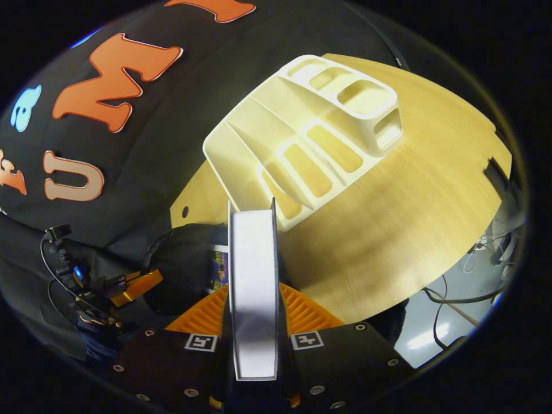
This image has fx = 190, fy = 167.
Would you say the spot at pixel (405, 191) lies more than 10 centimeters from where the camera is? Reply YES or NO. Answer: YES
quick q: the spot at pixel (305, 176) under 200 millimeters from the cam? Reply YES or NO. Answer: NO
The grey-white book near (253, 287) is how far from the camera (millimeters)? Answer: 107 millimeters
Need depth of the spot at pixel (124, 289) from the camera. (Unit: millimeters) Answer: 196 millimeters
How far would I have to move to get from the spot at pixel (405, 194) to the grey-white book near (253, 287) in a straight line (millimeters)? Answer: 303 millimeters
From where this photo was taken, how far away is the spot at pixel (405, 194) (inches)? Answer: 10.5 inches
